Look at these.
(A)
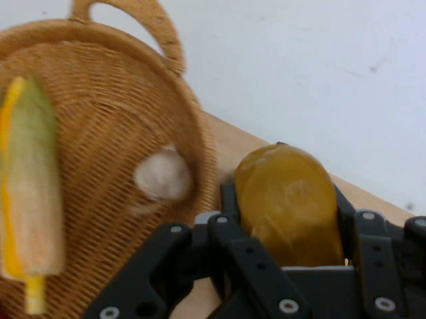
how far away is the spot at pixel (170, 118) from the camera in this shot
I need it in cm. 35.9
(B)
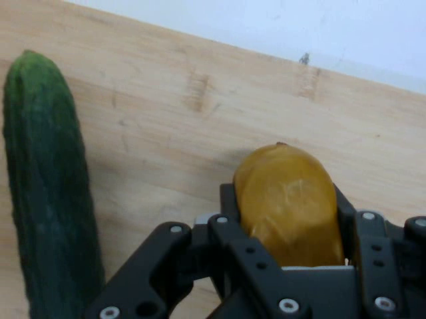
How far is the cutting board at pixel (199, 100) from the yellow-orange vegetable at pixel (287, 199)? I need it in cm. 7.9
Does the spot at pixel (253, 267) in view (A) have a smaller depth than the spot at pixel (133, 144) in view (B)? Yes
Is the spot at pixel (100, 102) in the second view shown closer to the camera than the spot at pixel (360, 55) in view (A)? Yes
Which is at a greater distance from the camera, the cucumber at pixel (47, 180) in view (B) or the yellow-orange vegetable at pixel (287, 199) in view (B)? cucumber
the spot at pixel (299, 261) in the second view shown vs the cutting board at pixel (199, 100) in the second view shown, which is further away cutting board at pixel (199, 100) in the second view shown
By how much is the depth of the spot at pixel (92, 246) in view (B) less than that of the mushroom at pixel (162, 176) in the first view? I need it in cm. 12.4
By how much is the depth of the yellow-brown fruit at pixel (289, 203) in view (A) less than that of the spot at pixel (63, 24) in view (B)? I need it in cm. 5.9
